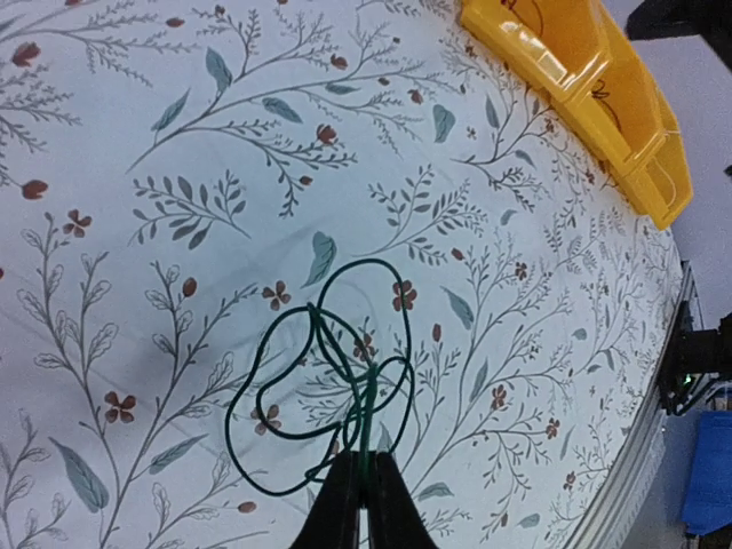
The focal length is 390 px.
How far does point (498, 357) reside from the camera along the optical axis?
0.232 metres

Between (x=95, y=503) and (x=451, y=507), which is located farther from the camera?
(x=451, y=507)

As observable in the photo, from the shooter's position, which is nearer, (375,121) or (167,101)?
(167,101)

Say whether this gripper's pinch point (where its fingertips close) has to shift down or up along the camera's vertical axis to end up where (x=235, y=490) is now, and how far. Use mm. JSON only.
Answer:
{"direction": "down", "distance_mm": 43}

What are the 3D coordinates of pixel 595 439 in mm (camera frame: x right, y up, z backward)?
(209, -154, -285)

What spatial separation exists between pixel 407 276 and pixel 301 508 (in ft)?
0.423

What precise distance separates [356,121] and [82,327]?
170 mm

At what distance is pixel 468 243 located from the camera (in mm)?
233

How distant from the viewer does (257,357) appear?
15.9 centimetres

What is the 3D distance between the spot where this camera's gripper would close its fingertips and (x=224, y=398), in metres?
0.080

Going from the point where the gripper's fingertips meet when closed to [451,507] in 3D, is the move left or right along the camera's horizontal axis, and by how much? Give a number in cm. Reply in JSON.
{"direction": "right", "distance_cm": 5.2}

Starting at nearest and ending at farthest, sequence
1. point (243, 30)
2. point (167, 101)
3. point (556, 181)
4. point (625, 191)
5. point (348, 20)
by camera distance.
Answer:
point (167, 101) → point (243, 30) → point (348, 20) → point (556, 181) → point (625, 191)

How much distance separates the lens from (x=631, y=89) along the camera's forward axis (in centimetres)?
34.6

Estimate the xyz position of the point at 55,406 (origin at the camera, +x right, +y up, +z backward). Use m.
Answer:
(-0.119, -0.054, -0.113)

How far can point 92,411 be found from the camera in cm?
12.0

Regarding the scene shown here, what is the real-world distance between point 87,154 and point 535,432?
311 millimetres

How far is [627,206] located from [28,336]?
542 millimetres

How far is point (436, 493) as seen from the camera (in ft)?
0.631

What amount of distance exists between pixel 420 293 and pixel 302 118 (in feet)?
0.366

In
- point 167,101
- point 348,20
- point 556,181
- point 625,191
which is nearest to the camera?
point 167,101

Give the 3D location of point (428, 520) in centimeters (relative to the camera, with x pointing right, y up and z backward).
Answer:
(3.7, -14.2, -18.7)

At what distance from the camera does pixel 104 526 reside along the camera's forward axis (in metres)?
0.111

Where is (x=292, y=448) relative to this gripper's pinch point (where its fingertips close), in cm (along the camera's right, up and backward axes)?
(-3.2, -2.8, -6.5)

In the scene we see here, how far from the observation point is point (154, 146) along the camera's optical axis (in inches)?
5.89

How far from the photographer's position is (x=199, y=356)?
0.482ft

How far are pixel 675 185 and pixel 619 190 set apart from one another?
0.088 meters

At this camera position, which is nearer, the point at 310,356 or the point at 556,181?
the point at 310,356
